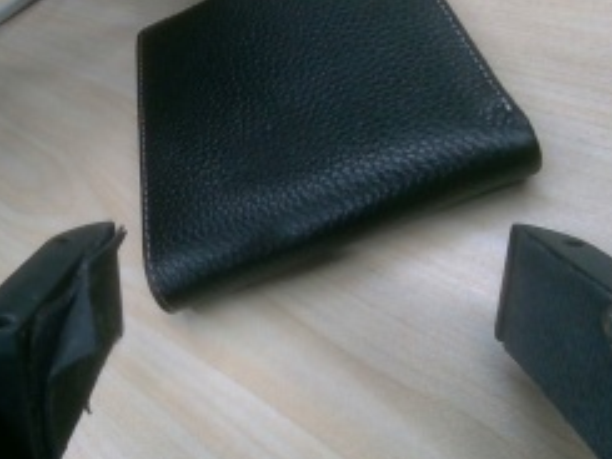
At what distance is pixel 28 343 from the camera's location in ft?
0.205

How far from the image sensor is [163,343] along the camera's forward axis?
15.5 cm

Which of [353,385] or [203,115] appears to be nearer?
[353,385]

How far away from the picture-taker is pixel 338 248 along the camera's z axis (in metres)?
0.140

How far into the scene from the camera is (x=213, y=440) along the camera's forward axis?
0.450 feet

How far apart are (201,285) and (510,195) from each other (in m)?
0.081

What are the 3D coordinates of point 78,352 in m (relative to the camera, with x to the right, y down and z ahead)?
(-0.033, 0.018, 0.076)

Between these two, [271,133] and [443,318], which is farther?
[271,133]

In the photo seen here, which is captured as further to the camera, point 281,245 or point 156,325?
point 156,325

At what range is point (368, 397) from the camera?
0.129 meters

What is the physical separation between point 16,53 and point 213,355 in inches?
8.04

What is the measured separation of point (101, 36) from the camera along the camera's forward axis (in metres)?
0.235

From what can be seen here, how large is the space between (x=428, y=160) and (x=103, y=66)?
158 millimetres

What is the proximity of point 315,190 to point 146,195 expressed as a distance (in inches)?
2.16

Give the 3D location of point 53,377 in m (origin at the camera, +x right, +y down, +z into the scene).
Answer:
(-0.033, 0.019, 0.068)

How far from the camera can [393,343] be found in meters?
0.132

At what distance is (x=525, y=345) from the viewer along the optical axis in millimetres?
94

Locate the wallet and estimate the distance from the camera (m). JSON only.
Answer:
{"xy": [318, 106], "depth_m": 0.148}
